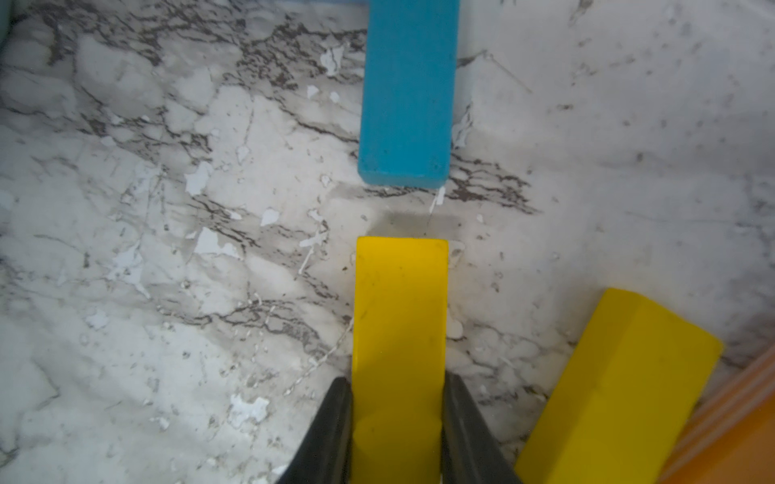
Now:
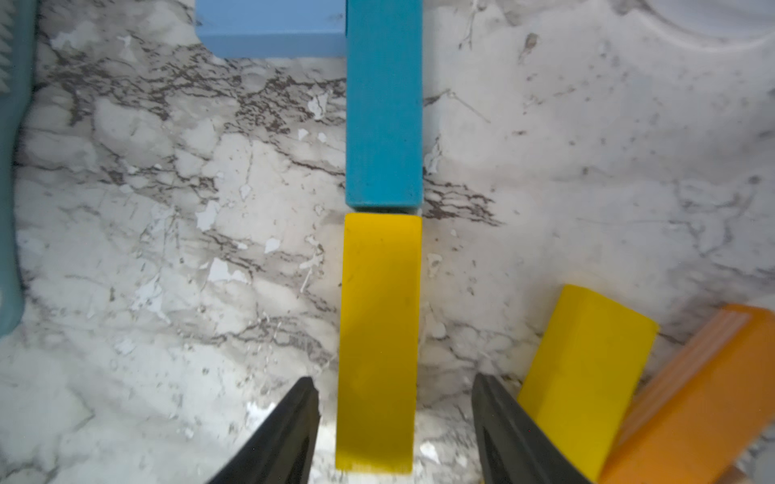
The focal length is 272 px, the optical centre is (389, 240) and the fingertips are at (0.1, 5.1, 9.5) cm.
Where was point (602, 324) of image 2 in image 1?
[657, 336]
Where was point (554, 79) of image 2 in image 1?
[611, 47]
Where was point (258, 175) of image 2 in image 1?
[259, 136]
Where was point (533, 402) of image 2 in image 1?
[563, 420]
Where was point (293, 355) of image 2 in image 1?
[286, 345]
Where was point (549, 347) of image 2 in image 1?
[584, 358]
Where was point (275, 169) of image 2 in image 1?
[278, 130]
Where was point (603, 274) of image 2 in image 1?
[652, 278]
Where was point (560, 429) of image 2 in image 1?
[594, 455]
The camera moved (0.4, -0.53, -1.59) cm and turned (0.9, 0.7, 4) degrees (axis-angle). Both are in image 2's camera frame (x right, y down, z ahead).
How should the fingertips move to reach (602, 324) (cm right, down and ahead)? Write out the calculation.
In image 1: (657, 336)
Lens distortion: small
Corrected for the turn = (657, 336) rotated by (-0.9, -0.7, -4) degrees = (658, 321)
Shift in x = 658 - 602 = 56 px
Pixels from centre = 658 - 389 = 269 px
Depth = (focal length * move right - pixels from centre * move ahead) / shift = (272 * 0.4 - 269 * (-1.59)) / 56 = (108.8 - (-427.71)) / 56 = 536.51 / 56 = 9.6 cm
Right of the camera: about 7.6 cm
Down from the camera: about 2.8 cm
From the fingertips = (right, down, depth) - fingertips = (7.6, 2.8, 9.6) - (0.1, 5.1, 9.5) = (7.5, -2.3, 0.1) cm
If I closed now, would that point be between the fingertips? no
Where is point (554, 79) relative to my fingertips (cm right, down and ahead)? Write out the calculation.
In image 1: (611, 47)
Lens distortion: small
Corrected for the turn = (611, 47) rotated by (-0.9, -0.7, -4) degrees = (590, 41)
Shift in y = 41 - 79 = -38 px
Pixels from centre = 41 - 240 = -199 px
Depth = (focal length * move down - pixels from centre * move ahead) / shift = (272 * (-0.53) - (-199) * (-1.59)) / (-38) = (-144.16 - 316.41) / (-38) = -460.57 / (-38) = 12.1 cm
Right of the camera: about 7.4 cm
Down from the camera: about -6.7 cm
From the fingertips = (right, down, depth) - fingertips = (7.4, -6.7, 12.1) - (0.1, 5.1, 9.5) = (7.3, -11.8, 2.6) cm
If I closed now, would that point be between the fingertips? no
